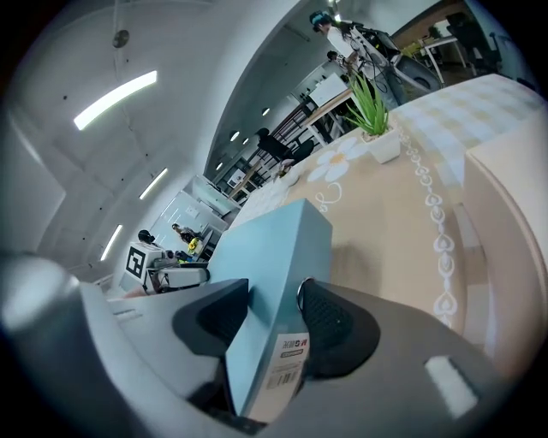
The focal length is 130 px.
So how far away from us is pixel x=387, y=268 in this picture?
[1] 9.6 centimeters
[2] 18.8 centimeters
1
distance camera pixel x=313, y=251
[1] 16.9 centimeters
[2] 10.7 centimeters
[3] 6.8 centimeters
2
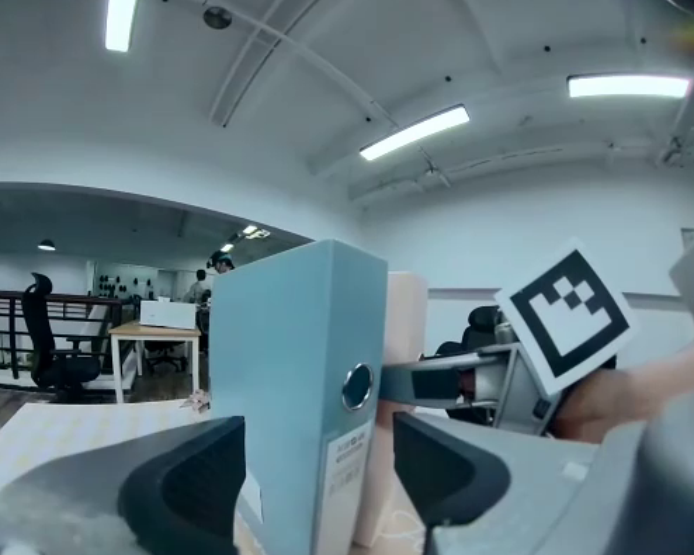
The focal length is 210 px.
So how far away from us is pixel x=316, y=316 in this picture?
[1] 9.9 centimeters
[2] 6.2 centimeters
1
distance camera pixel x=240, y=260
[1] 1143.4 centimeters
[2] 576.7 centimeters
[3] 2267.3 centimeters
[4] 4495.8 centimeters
2
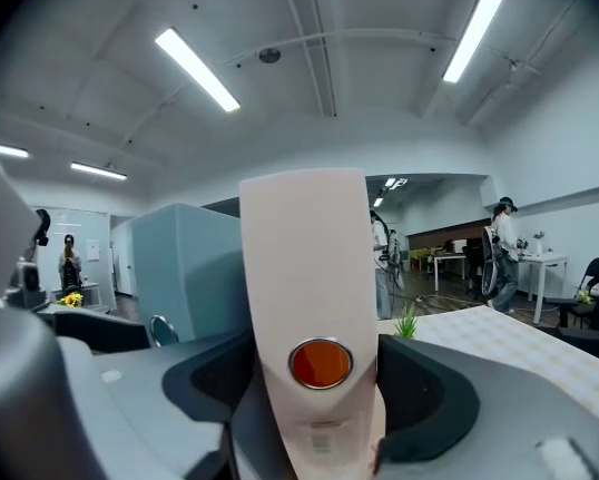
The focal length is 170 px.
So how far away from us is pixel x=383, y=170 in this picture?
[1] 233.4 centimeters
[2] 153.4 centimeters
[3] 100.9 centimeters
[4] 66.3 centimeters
1
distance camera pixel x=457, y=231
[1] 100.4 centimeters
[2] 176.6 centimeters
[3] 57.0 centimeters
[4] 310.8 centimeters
4
